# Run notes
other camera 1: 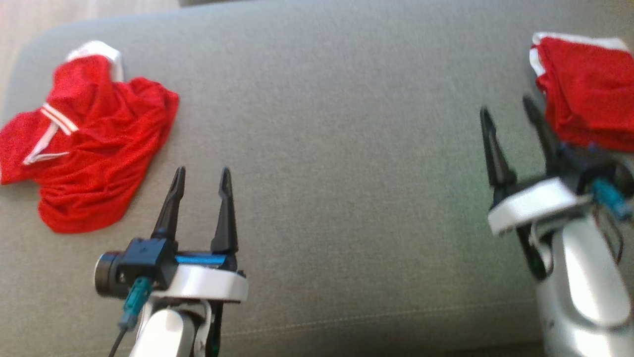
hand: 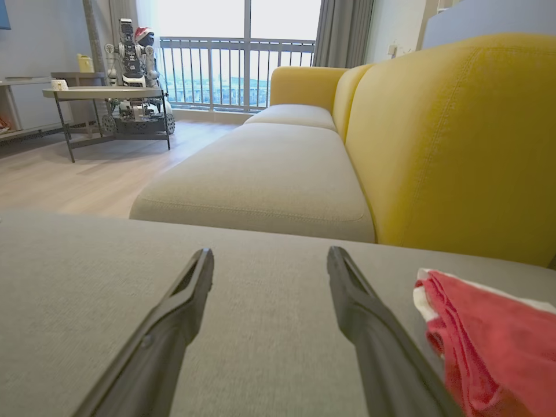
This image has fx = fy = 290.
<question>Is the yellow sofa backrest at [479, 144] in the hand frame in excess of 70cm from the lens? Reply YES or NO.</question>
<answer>NO.</answer>
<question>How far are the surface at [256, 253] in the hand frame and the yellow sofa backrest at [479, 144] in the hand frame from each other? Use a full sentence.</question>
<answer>The vector from the surface at [256, 253] in the hand frame to the yellow sofa backrest at [479, 144] in the hand frame has a length of 39.7cm.</answer>
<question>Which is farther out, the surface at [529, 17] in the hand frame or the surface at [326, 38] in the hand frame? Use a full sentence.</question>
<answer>Of the surface at [529, 17] in the hand frame and the surface at [326, 38] in the hand frame, the one sitting further away is the surface at [326, 38] in the hand frame.</answer>
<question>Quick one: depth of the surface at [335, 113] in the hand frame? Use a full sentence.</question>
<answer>The scene depth at the surface at [335, 113] in the hand frame is 223.1cm.</answer>
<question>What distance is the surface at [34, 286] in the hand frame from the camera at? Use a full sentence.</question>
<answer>The camera sees the surface at [34, 286] in the hand frame at a depth of 28.3cm.</answer>
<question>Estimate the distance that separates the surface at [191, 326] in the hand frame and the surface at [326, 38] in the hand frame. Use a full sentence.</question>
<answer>distance from the surface at [191, 326] in the hand frame to the surface at [326, 38] in the hand frame is roughly 385.5cm</answer>
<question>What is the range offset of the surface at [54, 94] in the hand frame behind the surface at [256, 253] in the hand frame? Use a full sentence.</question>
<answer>From the viewpoint, the surface at [54, 94] in the hand frame is farther than the surface at [256, 253] in the hand frame by approximately 145.5cm.</answer>
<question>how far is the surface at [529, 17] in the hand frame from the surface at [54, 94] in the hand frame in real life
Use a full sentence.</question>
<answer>distance from the surface at [54, 94] in the hand frame to the surface at [529, 17] in the hand frame is roughly 236.1cm</answer>
